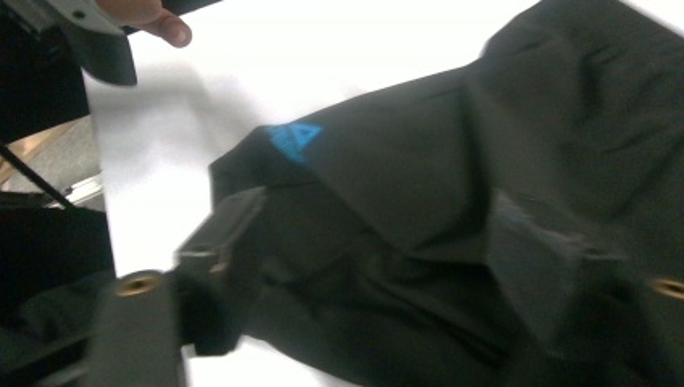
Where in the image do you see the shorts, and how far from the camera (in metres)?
(484, 162), 0.192 metres

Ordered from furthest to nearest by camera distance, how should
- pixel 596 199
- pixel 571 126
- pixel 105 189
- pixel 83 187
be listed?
1. pixel 83 187
2. pixel 105 189
3. pixel 571 126
4. pixel 596 199

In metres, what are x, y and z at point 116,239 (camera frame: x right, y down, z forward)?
(-0.138, 0.029, 0.214)

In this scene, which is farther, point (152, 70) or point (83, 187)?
point (83, 187)

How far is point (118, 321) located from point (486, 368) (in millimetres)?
134

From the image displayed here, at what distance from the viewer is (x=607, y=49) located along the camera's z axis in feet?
0.765

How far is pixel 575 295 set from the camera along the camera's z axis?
0.066 m

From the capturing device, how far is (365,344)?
0.149 meters

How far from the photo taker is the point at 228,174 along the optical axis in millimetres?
229

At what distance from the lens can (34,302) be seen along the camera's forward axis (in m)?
0.236

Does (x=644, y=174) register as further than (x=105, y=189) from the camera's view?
No

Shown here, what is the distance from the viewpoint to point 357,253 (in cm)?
17.6

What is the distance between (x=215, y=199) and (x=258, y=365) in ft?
0.346

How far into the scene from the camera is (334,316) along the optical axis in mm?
157

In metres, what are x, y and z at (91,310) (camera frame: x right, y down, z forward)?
(-0.163, 0.077, 0.227)

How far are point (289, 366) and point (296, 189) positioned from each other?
0.310ft

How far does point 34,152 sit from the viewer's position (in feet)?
4.079

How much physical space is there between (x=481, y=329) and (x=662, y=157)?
5.50 inches
